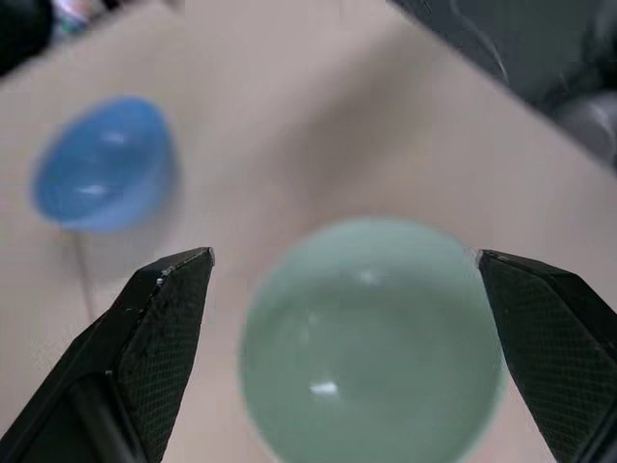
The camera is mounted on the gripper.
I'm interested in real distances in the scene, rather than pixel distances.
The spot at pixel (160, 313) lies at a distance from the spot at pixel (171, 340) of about 0.7cm.
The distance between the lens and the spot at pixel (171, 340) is 7.2cm.
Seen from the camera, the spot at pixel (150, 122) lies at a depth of 31.9cm.
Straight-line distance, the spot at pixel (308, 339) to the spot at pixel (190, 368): 13.8cm.
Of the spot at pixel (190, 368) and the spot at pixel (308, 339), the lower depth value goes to the spot at pixel (190, 368).
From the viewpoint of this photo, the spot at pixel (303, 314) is 21.8cm away.
